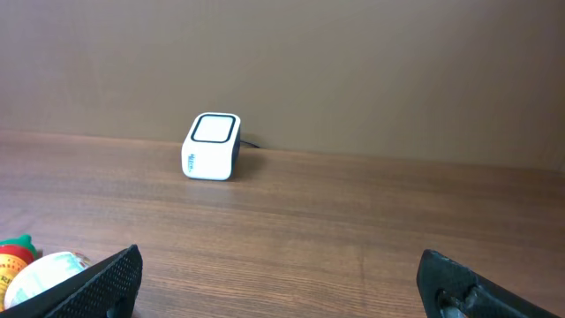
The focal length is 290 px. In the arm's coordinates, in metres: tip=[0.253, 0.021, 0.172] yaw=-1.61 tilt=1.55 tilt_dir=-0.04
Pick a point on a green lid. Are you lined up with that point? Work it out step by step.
Green lid: pixel (22, 241)
Where the gripper would land if it went straight down: below the picture
Gap right in the picture ≈ -0.273 m
Gap up in the picture ≈ 0.166 m
Picture right, in the arm's axes = (cos(yaw), sin(yaw)) = (cos(-1.61), sin(-1.61)) = (-0.039, -0.999)
Picture up, in the arm's axes = (-sin(yaw), cos(yaw)) = (0.999, -0.039)
Move = gap right × picture right + gap up × picture up = -0.273 × (-0.039, -0.999) + 0.166 × (0.999, -0.039) = (0.176, 0.266) m
New position = tip + move = (0.253, 0.021) + (0.176, 0.266) = (0.429, 0.287) m
Length of the move = √(0.176² + 0.266²) = 0.319 m
Lined up (within 0.02 m)? 0.319 ≥ 0.02, so no
